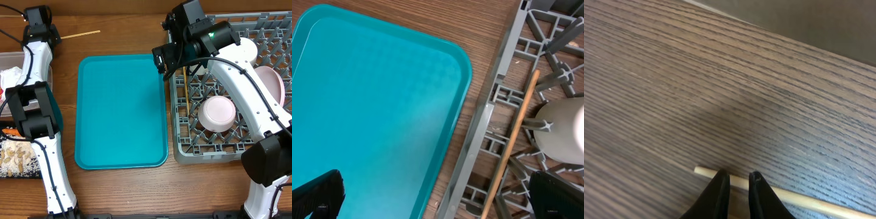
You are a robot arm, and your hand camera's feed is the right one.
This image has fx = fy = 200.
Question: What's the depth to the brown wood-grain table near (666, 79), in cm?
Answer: 16cm.

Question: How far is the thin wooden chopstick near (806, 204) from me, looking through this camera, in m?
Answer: 0.12m.

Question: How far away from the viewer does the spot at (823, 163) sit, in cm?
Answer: 12cm.

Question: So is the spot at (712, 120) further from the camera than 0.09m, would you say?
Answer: Yes.

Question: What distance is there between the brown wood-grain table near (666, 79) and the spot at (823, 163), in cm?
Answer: 13cm.

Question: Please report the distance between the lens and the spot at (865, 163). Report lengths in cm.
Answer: 12cm.

